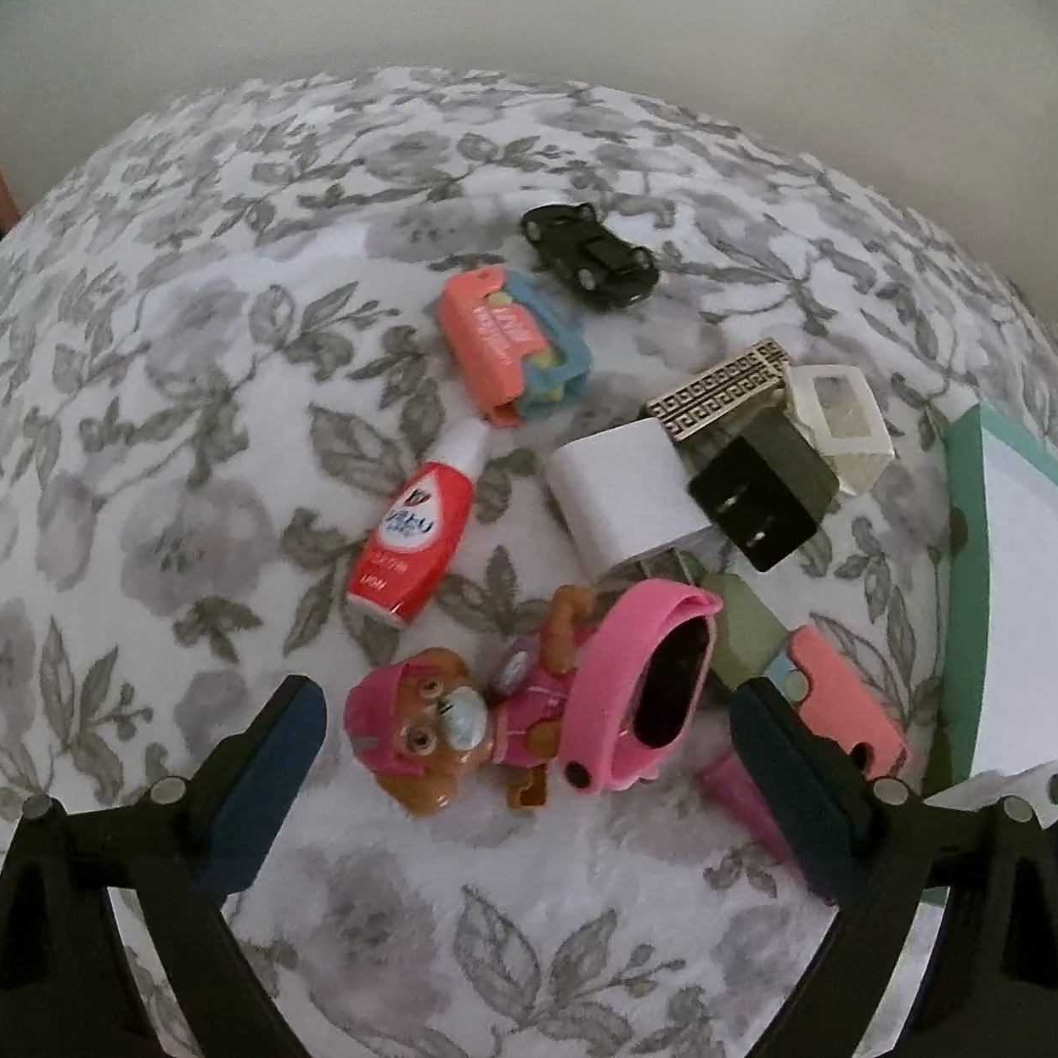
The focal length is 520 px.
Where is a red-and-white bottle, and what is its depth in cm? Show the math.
Position in the image: (401, 565)
Edges: (392, 500), (460, 537)
Size in the image = √((460 − 392)² + (537 − 500)²) = 77 px
Physical size ≈ 2.5 cm
Distance from the camera = focal length × physical size ÷ size in the image = 520 × 2.5 ÷ 77 = 16.9 cm
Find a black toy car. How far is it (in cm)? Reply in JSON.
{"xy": [609, 270], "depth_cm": 19.7}
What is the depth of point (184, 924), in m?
0.039
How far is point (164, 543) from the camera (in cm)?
17.2
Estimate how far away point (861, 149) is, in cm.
29.9
